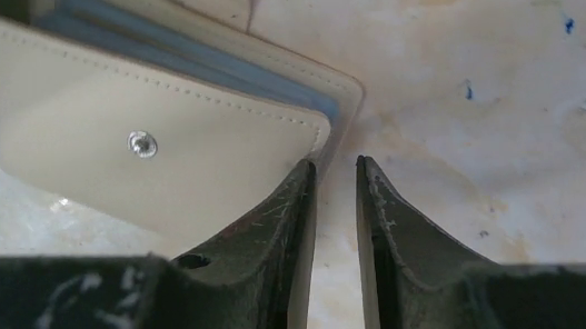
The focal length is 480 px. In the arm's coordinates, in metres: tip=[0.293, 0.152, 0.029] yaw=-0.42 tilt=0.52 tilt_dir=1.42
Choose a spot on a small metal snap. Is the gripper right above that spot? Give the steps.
Small metal snap: pixel (142, 145)
Where the gripper would land: (343, 144)
Offset right in the image: about -0.057 m
Offset up in the image: about 0.007 m
Image right, in the arm's axes = (cos(yaw), sin(yaw)) = (cos(-0.42), sin(-0.42)) = (0.913, -0.408)
Image up, in the arm's axes = (-sin(yaw), cos(yaw)) = (0.408, 0.913)
Move = offset right * image right + offset up * image up = -0.057 * (0.913, -0.408) + 0.007 * (0.408, 0.913) = (-0.049, 0.030) m
Goal = tip + move = (0.293, 0.152) + (-0.049, 0.030) = (0.244, 0.182) m
Length of the move = sqrt((-0.049)^2 + 0.030^2) = 0.057 m
Lined up (within 0.02 m)? 0.057 >= 0.02, so no
